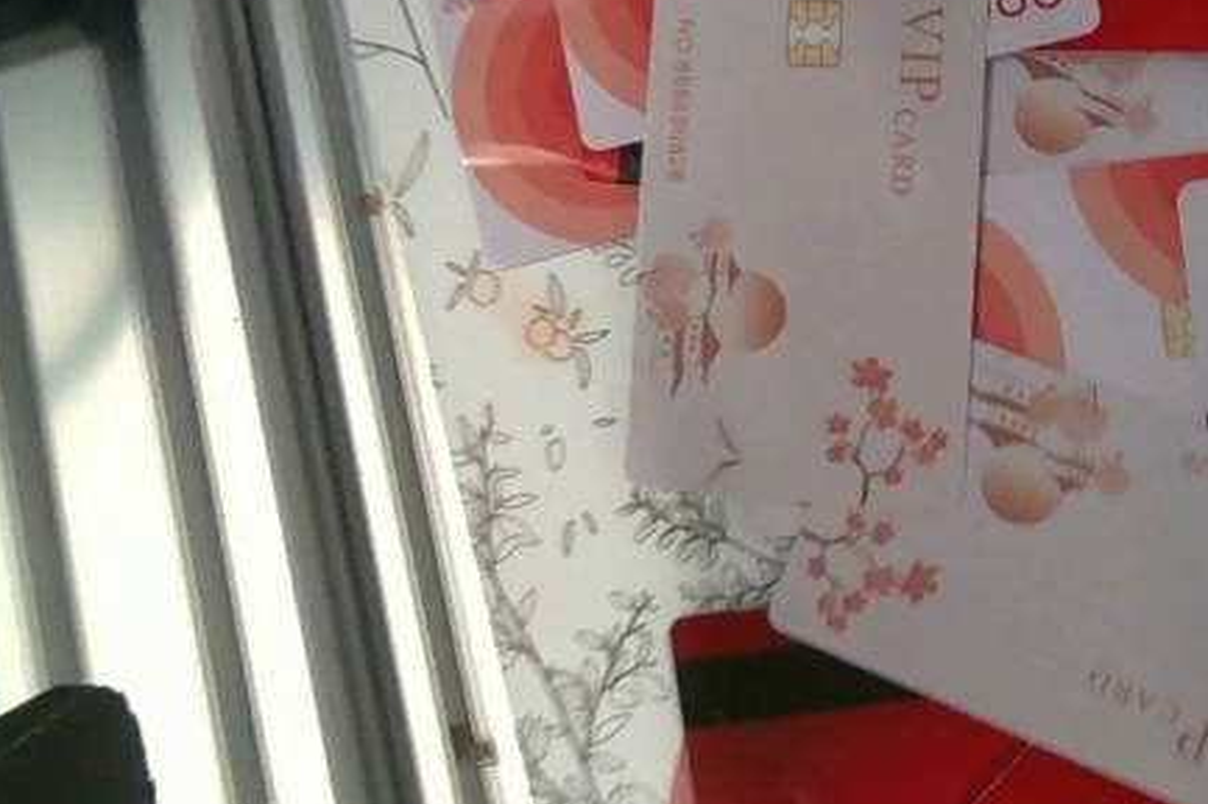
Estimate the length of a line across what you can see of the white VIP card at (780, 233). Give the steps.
Real size ≈ 5.4 cm
Opposite edges: (639, 226), (974, 243)
Apparent size = √((974 - 639)² + (243 - 226)²) = 335 px
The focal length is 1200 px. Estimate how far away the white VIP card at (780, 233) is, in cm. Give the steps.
Distance from the camera = focal length · real size / apparent size = 1200 · 5.4 / 335 = 19.3 cm
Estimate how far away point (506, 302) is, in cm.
20.3
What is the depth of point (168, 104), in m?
0.21
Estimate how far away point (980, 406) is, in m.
0.19
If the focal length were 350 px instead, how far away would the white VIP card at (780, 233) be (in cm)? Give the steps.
Distance from the camera = focal length · real size / apparent size = 350 · 5.4 / 335 = 5.6 cm
